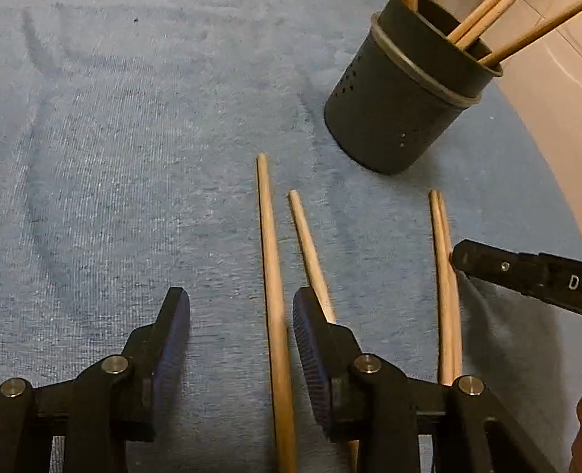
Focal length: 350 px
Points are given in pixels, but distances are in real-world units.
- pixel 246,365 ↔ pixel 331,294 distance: 0.05 meters.
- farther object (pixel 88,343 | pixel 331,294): Pixel 331,294.
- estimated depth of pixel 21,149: 0.13 meters.
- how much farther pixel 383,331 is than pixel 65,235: 0.04 meters.
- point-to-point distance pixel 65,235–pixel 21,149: 0.06 meters.
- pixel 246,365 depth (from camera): 0.14 meters.
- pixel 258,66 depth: 0.23 meters.
